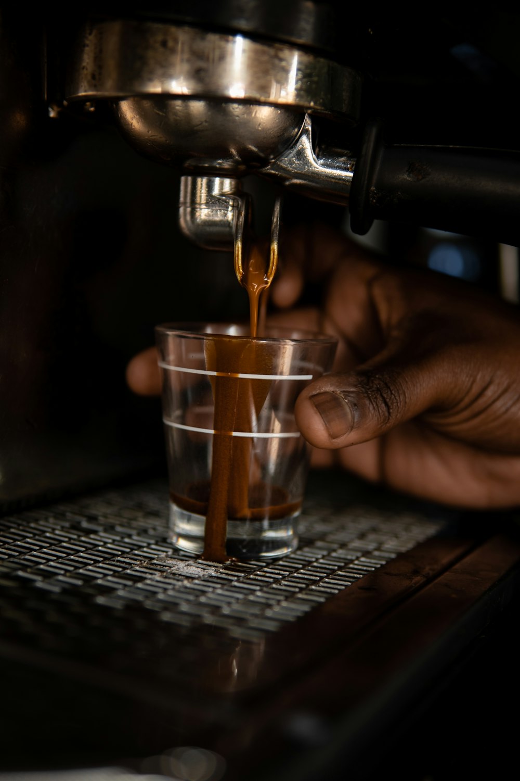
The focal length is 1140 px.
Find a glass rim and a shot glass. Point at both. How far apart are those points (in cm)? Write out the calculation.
Glass rim: at (262, 340), depth ≈ 28.8 cm
Shot glass: at (237, 436), depth ≈ 29.3 cm
Gap across the image ≈ 2.5 cm
Depth gap = 29.3 - 28.8 = 0.5 cm
Total distance = sqrt(gap across the image^2 + depth gap^2) = sqrt(2.5^2 + 0.5^2) = 2.5 cm
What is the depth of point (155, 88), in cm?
26.6
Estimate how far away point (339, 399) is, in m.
0.28
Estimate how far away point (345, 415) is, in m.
0.28
